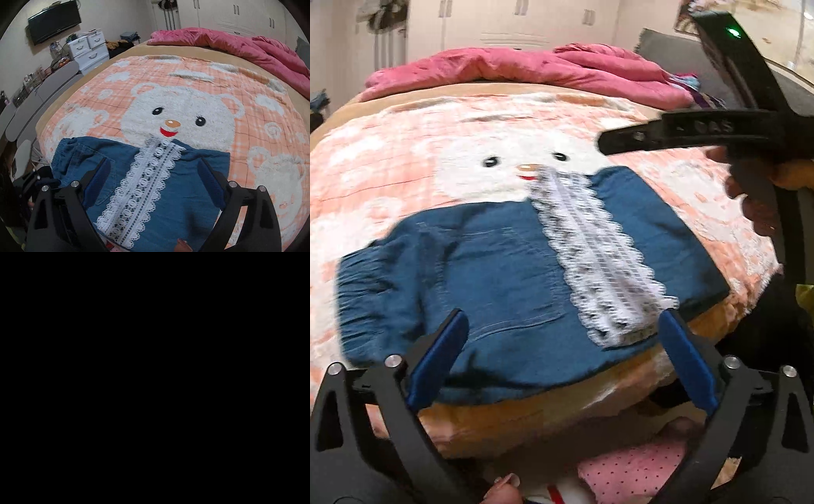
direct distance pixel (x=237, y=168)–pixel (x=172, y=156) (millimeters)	134
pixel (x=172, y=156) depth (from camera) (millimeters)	197
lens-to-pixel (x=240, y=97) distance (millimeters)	296
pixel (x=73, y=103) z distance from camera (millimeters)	418
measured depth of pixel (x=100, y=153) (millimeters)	228
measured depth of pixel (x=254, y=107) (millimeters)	262
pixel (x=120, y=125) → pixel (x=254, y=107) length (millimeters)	402
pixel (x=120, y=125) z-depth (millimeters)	302
